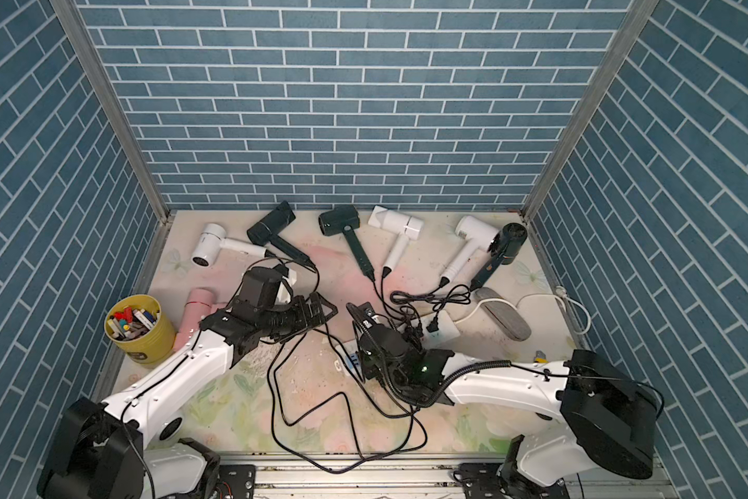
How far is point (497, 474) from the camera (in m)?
0.754
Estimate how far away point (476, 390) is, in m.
0.547
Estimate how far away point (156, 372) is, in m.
0.495
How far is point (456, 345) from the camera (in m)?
0.945
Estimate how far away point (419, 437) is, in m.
0.814
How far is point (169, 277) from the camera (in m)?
1.080
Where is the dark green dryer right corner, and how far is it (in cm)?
(504, 247), 106.8 cm
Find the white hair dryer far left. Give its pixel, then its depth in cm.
(210, 241), 109.3 cm
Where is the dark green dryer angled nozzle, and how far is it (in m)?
(266, 231), 1.114 m
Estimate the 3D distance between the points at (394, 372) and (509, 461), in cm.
26.2
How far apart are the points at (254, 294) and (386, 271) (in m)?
0.517
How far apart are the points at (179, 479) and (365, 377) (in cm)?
36.8
